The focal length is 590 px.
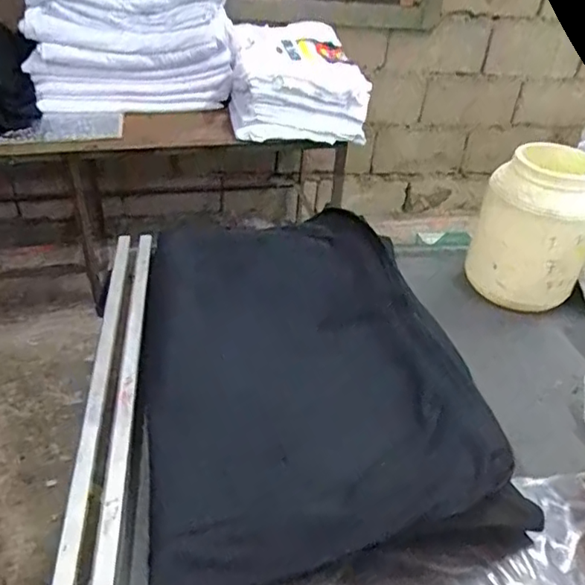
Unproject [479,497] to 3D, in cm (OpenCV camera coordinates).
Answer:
(16.9, 18.5, 53.2)

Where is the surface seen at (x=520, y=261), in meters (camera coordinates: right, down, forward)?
(0.321, -0.043, 0.830)

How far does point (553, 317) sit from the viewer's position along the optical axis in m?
0.879

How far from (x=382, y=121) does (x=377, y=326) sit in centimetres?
175.3

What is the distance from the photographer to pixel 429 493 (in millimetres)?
535

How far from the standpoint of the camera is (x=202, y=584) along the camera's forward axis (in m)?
0.509

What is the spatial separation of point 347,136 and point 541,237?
40.75 inches

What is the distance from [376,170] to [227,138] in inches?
34.12

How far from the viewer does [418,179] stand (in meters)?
2.517

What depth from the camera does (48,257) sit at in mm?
2047

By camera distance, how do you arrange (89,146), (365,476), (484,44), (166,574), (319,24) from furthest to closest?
1. (484,44)
2. (319,24)
3. (89,146)
4. (365,476)
5. (166,574)

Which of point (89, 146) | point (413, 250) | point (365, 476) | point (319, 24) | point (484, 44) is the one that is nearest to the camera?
point (365, 476)

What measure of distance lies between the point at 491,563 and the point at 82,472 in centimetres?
40.2

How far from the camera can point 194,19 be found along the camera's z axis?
167.8cm

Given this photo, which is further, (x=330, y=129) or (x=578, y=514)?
(x=330, y=129)

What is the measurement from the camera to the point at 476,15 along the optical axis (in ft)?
7.064

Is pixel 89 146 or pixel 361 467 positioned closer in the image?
pixel 361 467

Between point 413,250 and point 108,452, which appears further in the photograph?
point 413,250

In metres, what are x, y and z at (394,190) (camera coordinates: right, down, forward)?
(0.436, -0.433, 2.511)

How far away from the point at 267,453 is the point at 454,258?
550 millimetres

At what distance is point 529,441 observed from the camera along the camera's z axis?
2.287 ft

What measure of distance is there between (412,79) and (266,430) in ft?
6.383

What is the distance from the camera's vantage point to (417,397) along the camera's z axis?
2.062 feet
